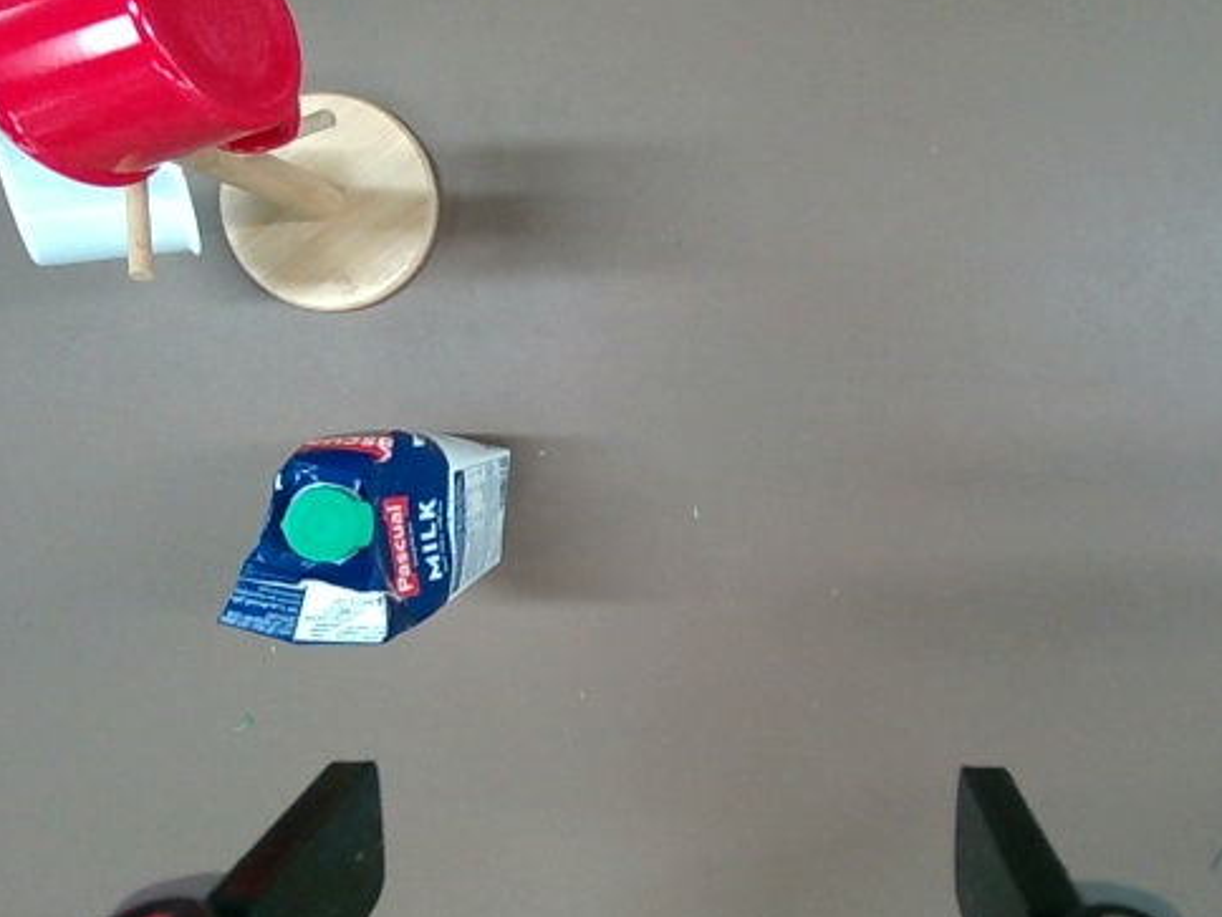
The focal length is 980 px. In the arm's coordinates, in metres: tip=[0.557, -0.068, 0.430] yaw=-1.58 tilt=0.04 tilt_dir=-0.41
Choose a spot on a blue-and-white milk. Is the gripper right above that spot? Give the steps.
Blue-and-white milk: at (369, 539)
Going straight down, the gripper lands at: (704, 520)
Offset right in the picture ≈ -0.134 m
Offset up in the picture ≈ 0.018 m
Picture right, in the arm's axes = (cos(yaw), sin(yaw)) = (cos(-1.58), sin(-1.58)) = (-0.009, -1.000)
Picture up, in the arm's axes = (-sin(yaw), cos(yaw)) = (1.000, -0.009)
Move = offset right × picture right + offset up × picture up = -0.134 × (-0.009, -1.000) + 0.018 × (1.000, -0.009) = (0.019, 0.134) m
New position = tip + move = (0.557, -0.068) + (0.019, 0.134) = (0.576, 0.066) m
Length of the move = √(0.019² + 0.134²) = 0.135 m
Lined up (within 0.02 m)? 0.135 ≥ 0.02, so no
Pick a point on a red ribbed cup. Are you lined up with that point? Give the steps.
Red ribbed cup: at (130, 41)
Going straight down, the gripper lands at: (704, 520)
Offset right in the picture ≈ -0.156 m
Offset up in the picture ≈ 0.177 m
Picture right, in the arm's axes = (cos(yaw), sin(yaw)) = (cos(-1.58), sin(-1.58)) = (-0.009, -1.000)
Picture up, in the arm's axes = (-sin(yaw), cos(yaw)) = (1.000, -0.009)
Move = offset right × picture right + offset up × picture up = -0.156 × (-0.009, -1.000) + 0.177 × (1.000, -0.009) = (0.178, 0.154) m
New position = tip + move = (0.557, -0.068) + (0.178, 0.154) = (0.735, 0.086) m
Length of the move = √(0.178² + 0.154²) = 0.235 m
Lined up (within 0.02 m)? 0.235 ≥ 0.02, so no
